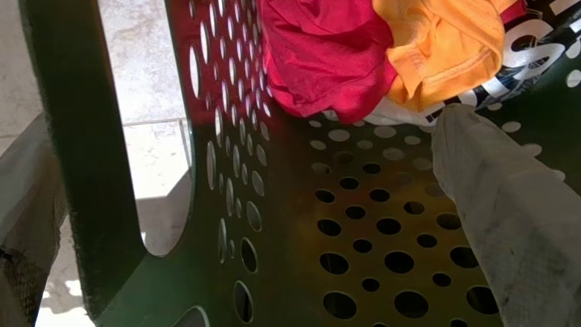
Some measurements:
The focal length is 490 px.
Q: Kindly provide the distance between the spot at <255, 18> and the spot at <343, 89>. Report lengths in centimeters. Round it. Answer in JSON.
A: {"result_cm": 9}
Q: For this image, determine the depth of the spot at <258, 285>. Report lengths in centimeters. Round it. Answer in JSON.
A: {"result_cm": 19}
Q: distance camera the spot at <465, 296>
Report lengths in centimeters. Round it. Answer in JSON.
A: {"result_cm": 29}
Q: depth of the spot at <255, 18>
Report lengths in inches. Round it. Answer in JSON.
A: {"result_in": 14}
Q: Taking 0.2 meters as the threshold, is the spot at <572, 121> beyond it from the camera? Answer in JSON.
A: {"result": true}
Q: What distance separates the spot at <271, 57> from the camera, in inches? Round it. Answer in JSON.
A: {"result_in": 15}
